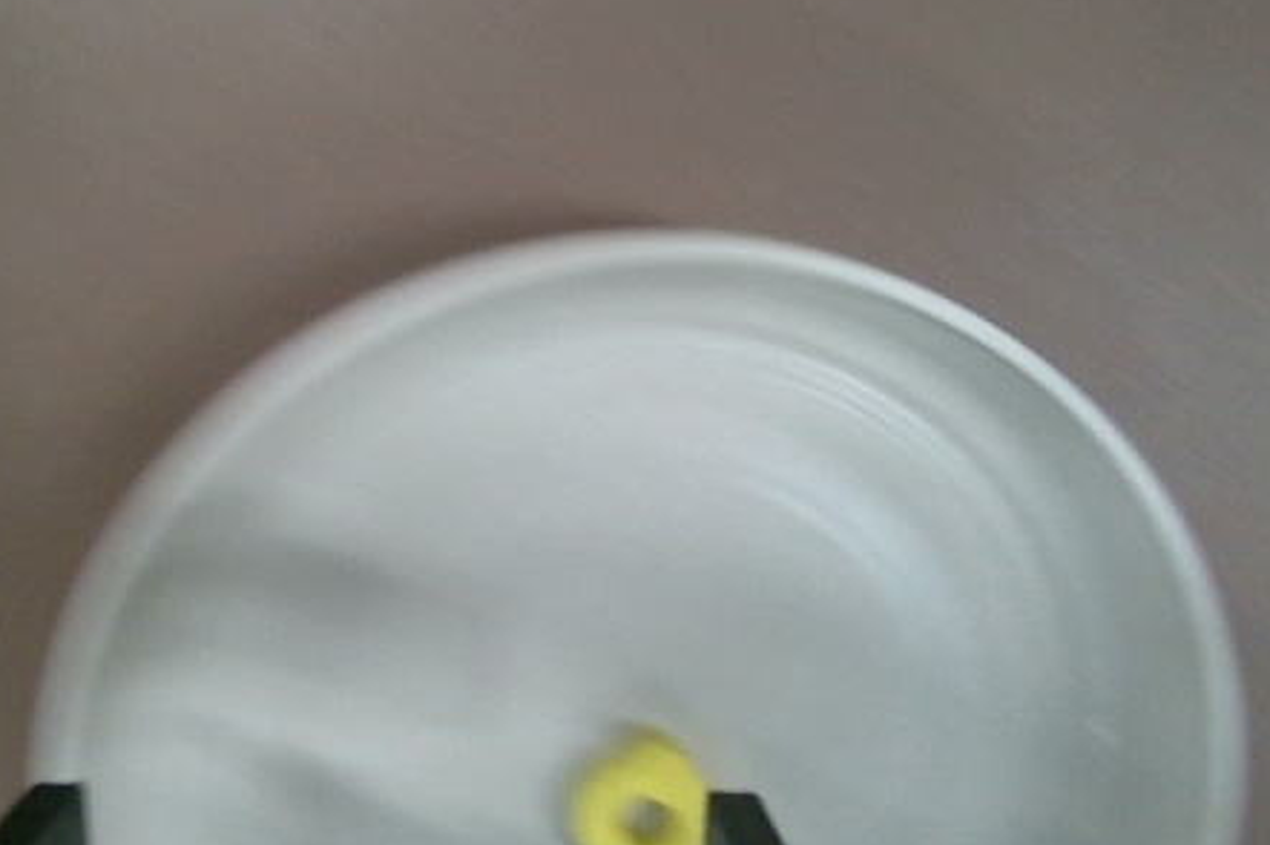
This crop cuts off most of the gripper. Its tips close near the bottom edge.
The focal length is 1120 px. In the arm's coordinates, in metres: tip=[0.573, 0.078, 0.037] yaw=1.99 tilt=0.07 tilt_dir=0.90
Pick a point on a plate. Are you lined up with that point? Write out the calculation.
Plate: pixel (737, 501)
Spot straight below the gripper: (409, 716)
Error right in the picture ≈ 0.058 m
Error up in the picture ≈ 0.039 m
Picture right, in the arm's axes = (cos(yaw), sin(yaw)) = (cos(1.99), sin(1.99)) = (-0.407, 0.913)
Picture up, in the arm's axes = (-sin(yaw), cos(yaw)) = (-0.913, -0.407)
Move = error right · picture right + error up · picture up = 0.058 · (-0.407, 0.913) + 0.039 · (-0.913, -0.407) = (-0.059, 0.037) m
Goal = tip + move = (0.573, 0.078) + (-0.059, 0.037) = (0.514, 0.115) m
Length of the move = √((-0.059)² + 0.037²) = 0.070 m
Lined up (within 0.02 m)? 0.070 ≥ 0.02, so no
